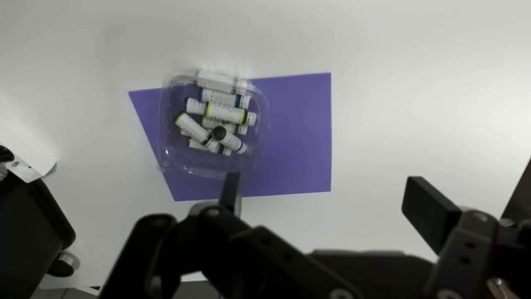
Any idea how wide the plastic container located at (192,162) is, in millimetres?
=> 183 millimetres.
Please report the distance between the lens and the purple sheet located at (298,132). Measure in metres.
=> 0.535 metres.
